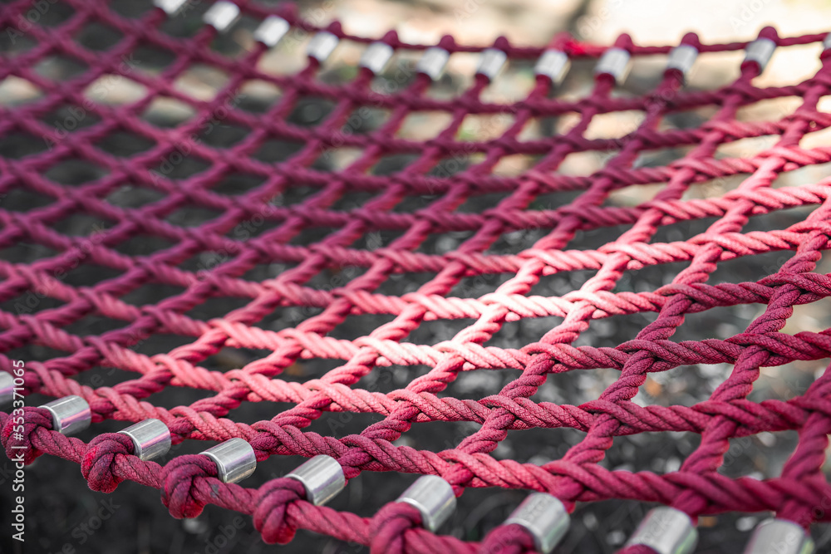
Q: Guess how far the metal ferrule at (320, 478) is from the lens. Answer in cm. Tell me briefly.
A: Maybe 51.6 centimeters.
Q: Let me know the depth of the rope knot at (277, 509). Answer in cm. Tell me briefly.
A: The rope knot at (277, 509) sits about 49.7 centimeters away.
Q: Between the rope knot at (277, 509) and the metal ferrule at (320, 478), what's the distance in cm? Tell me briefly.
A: I get 3.5 centimeters.
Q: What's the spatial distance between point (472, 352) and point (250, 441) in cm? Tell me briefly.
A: Best guess: 18.0 centimeters.
